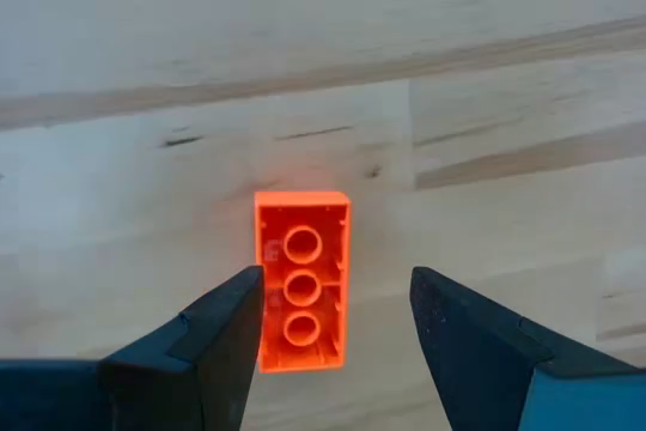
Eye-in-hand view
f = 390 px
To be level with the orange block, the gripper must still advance 1 inch.
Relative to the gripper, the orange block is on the left.
